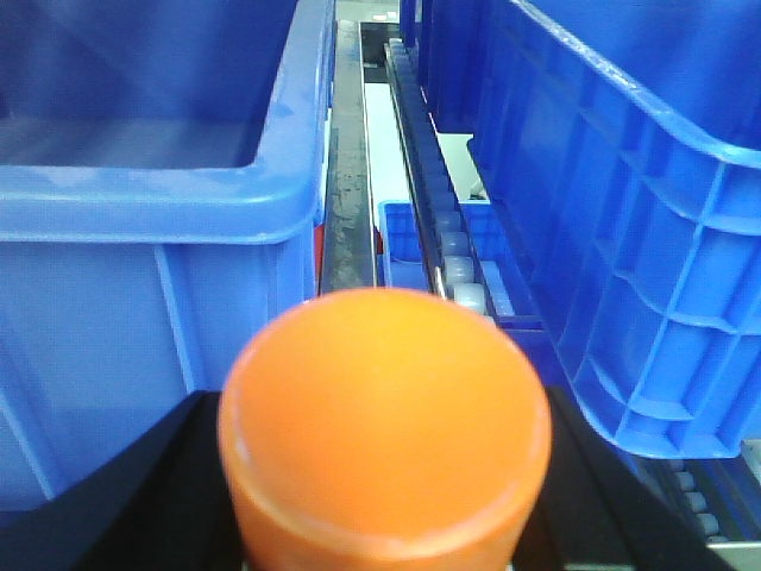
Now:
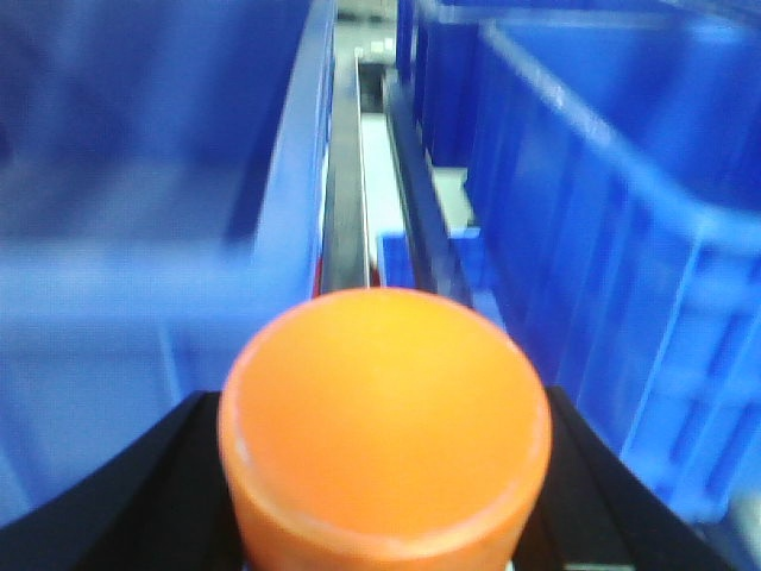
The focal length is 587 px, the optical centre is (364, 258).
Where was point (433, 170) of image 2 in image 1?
[438, 136]
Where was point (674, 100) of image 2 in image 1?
[687, 58]
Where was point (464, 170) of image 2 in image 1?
[470, 136]
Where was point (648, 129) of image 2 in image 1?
[661, 88]
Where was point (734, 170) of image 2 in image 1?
[748, 130]
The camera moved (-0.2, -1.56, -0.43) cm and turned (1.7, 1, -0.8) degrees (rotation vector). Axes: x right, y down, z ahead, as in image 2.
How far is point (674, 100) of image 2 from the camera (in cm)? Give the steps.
In image 1: (687, 58)
Lens distortion: small
Corrected for the turn = (687, 58) rotated by (-1.7, -1, 0.8) degrees = (673, 83)
Parallax in y = 83 − 100 = -17 px
Pixels from centre = 83 − 258 = -175 px
Depth = (focal length × move down − pixels from centre × move ahead) / parallax = (587 × (-1.56) − (-175) × (-0.43)) / (-17) = (-915.72 − 75.25) / (-17) = -990.97 / (-17) = 58.3 cm
